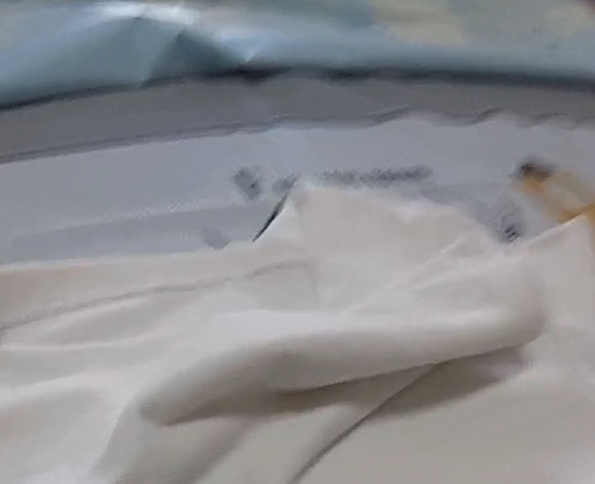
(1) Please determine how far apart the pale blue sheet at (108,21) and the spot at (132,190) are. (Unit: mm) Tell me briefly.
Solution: About 196 millimetres, straight-line.
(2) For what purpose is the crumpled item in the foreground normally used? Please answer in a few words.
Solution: Covering or wiping things.
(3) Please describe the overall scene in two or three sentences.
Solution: A crumpled white cloth with soft folds fills the foreground. Behind it lies a pale greyish surface with blurred dark markings and a yellow-orange patch at the right, bordered by a darker grey band. A shiny, light blue material stretches across the top of the view.
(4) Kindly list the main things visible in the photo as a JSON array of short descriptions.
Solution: ["crumpled white cloth", "pale greyish surface with blurred dark markings", "yellow-orange patch", "grey band", "shiny light blue material"]
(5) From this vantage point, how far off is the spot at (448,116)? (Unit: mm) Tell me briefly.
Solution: About 503 millimetres from the camera.
